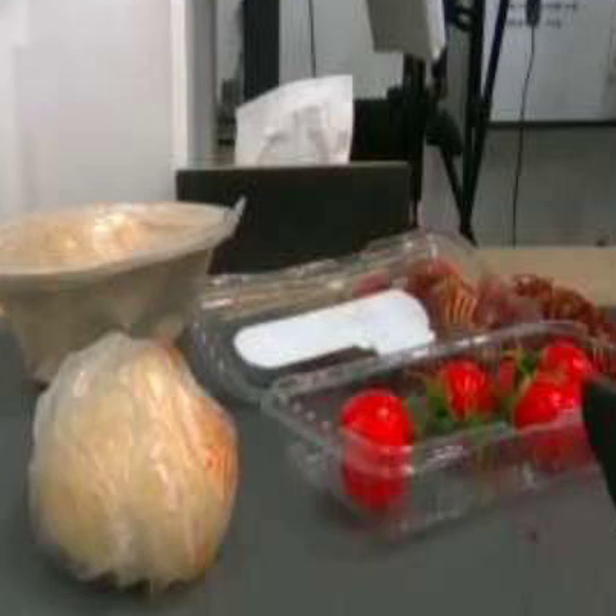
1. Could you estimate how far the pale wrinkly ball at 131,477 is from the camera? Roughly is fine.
25 cm
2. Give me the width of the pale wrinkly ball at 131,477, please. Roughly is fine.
7 cm
